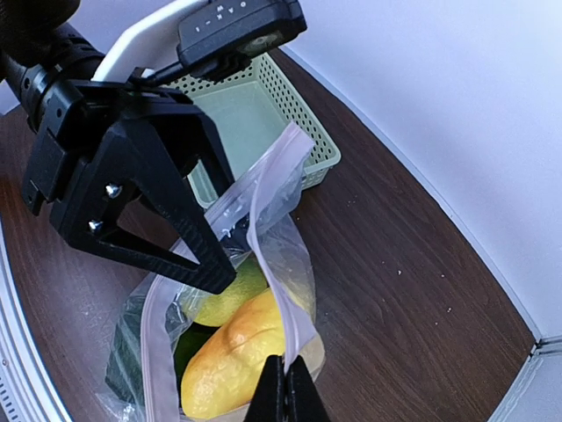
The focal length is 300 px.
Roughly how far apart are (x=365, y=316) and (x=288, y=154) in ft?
1.105

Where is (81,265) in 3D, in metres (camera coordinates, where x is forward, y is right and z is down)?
(0.374, -0.310, 0.085)

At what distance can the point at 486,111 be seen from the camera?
1.219ft

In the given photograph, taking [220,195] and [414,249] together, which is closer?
[220,195]

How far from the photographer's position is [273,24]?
0.099m

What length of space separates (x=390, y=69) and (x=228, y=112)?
309mm

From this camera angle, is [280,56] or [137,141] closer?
[137,141]

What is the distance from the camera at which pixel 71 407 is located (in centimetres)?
28.0

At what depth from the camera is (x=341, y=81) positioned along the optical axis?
1.954 ft

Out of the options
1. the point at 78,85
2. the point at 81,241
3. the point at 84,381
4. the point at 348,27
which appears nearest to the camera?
the point at 78,85

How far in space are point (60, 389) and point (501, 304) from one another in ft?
2.457

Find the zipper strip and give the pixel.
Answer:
[254,227]

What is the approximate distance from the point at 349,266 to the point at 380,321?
9.5 centimetres

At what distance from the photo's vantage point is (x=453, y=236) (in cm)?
48.3

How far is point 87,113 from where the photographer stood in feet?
0.302

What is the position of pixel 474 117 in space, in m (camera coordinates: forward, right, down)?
(0.394, 0.302, -0.146)

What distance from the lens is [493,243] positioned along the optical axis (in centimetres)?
47.1

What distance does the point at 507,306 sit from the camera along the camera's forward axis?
1.428ft
